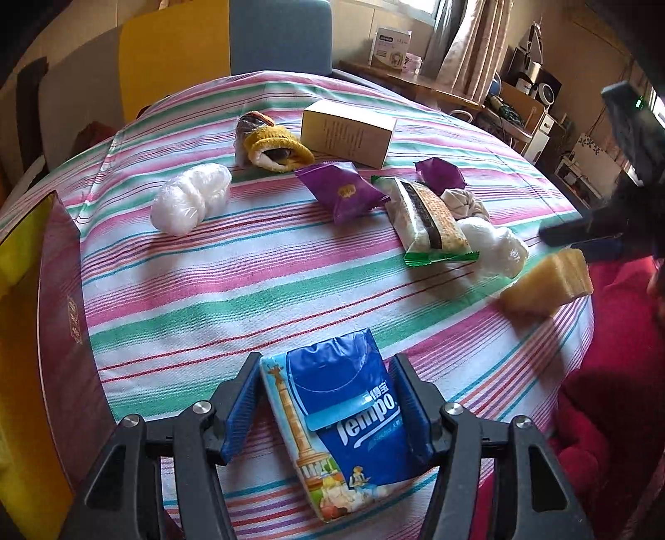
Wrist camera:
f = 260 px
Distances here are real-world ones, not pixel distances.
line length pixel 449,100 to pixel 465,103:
4.6 inches
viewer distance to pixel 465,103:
29.1 inches
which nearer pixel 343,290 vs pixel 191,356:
pixel 191,356
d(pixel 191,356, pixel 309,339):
2.5 inches
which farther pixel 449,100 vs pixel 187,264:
pixel 449,100
